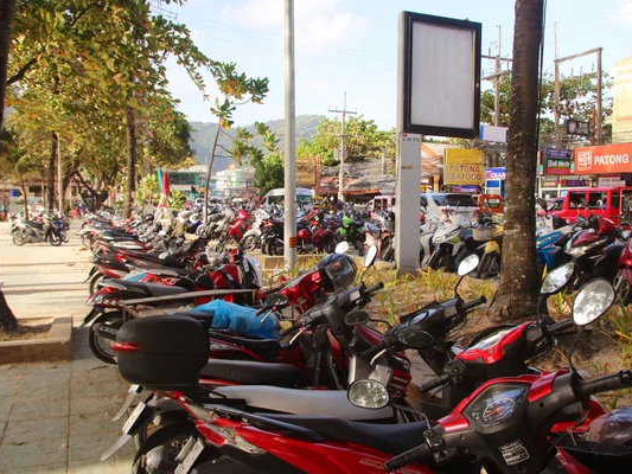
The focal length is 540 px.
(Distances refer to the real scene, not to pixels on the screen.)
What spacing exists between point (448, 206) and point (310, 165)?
2571cm

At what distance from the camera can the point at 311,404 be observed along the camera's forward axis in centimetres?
245

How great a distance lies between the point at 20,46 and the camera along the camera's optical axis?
7.24m

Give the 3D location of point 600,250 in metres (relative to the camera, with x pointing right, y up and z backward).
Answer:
(3.16, -0.15, -5.99)

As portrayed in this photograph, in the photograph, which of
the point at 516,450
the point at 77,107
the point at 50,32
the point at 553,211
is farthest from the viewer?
the point at 553,211

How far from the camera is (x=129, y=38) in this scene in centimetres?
636

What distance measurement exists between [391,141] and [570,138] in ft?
59.9

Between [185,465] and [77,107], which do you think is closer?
[185,465]

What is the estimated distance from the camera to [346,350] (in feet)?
10.2

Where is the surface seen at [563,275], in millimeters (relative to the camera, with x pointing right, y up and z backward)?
(1134, -176, -2467)

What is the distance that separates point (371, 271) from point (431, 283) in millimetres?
1299

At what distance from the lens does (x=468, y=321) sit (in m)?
5.27

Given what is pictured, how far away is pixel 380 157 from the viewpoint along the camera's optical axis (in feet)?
159

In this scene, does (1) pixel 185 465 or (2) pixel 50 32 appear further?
(2) pixel 50 32

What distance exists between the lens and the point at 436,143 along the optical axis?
142 ft

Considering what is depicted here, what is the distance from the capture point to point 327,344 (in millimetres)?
3347

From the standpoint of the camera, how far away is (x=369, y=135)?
48102 millimetres

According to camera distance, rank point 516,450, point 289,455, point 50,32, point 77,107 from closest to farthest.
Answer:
point 516,450, point 289,455, point 50,32, point 77,107

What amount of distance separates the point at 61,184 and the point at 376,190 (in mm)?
19058

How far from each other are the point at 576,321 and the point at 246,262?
4.32 m

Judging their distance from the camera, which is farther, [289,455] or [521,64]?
[521,64]

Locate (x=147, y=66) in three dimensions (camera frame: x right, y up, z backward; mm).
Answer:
(-1990, 2012, -6435)

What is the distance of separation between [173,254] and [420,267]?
3.94 meters
